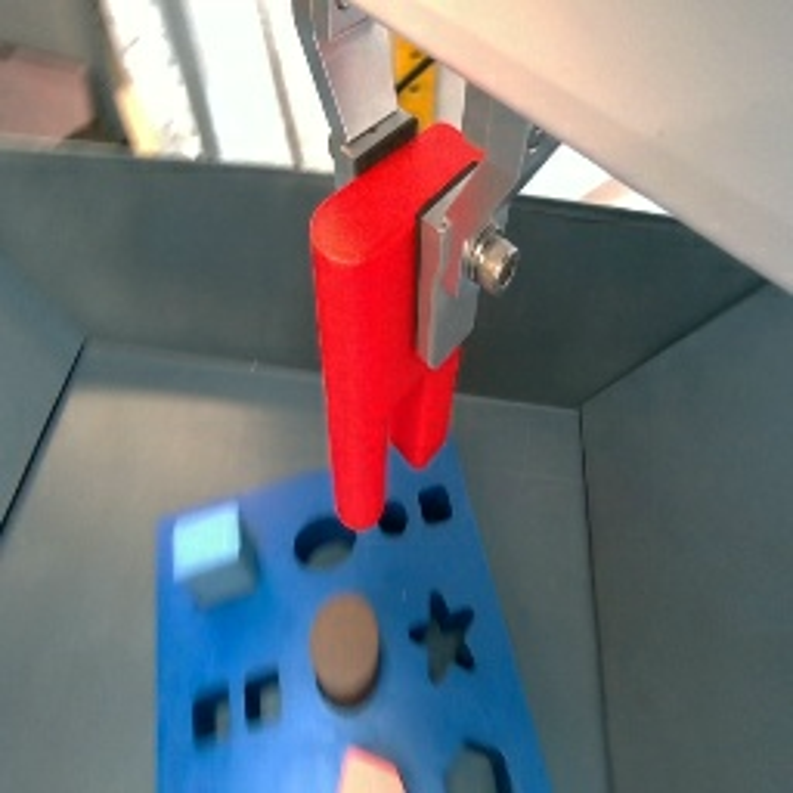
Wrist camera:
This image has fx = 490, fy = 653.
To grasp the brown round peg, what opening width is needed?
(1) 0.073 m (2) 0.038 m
(2)
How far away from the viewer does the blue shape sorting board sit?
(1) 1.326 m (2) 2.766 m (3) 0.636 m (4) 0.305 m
(4)
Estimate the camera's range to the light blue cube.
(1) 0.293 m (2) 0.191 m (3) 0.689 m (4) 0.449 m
(1)
